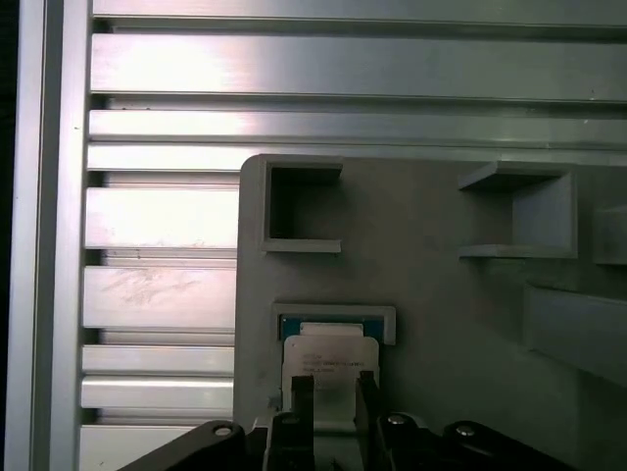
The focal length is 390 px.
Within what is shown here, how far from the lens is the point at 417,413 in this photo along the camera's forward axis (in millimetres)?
188

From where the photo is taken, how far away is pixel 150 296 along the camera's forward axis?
0.644ft

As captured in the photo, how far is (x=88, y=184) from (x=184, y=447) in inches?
6.12

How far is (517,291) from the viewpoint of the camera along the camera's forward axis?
190 mm

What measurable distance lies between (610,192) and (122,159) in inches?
9.74

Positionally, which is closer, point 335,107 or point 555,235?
point 555,235

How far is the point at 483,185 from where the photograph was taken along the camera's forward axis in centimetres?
17.9

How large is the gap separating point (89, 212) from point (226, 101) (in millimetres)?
90

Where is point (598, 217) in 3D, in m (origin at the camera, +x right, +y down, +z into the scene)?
(0.142, -0.011, 0.190)

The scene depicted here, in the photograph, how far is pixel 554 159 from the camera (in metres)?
0.20

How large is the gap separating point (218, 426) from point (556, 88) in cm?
22.2

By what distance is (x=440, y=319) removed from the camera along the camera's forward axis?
19.0 cm

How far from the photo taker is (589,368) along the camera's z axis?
0.490 ft

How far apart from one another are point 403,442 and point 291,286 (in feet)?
0.32

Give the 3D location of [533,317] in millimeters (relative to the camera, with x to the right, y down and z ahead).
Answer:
(107, 37, 186)

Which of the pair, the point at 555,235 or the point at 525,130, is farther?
the point at 525,130

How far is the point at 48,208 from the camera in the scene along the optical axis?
19.7cm

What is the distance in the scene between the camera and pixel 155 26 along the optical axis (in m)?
0.20

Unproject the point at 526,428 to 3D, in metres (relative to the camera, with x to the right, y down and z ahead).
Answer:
(0.106, 0.093, 0.189)

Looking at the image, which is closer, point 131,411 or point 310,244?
point 310,244

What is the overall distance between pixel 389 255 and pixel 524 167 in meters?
0.07
